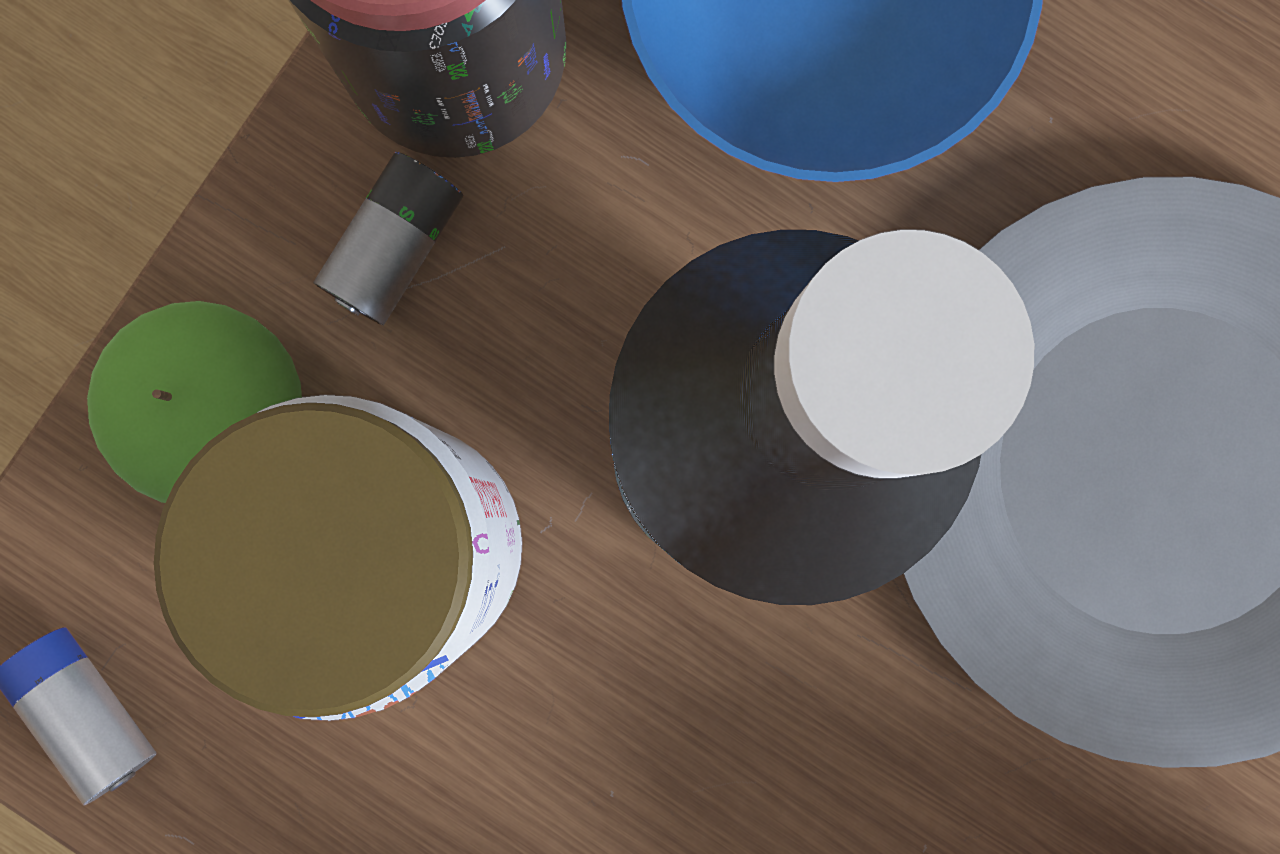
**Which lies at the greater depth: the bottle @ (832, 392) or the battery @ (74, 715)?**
battery

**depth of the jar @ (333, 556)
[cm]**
33.2

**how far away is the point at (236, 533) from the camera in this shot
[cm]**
33.2

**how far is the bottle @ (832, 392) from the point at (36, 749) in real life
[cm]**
38.1

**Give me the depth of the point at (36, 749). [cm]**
46.8

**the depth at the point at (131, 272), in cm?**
128.5

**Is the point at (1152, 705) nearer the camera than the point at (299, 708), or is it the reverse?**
point at (299, 708)

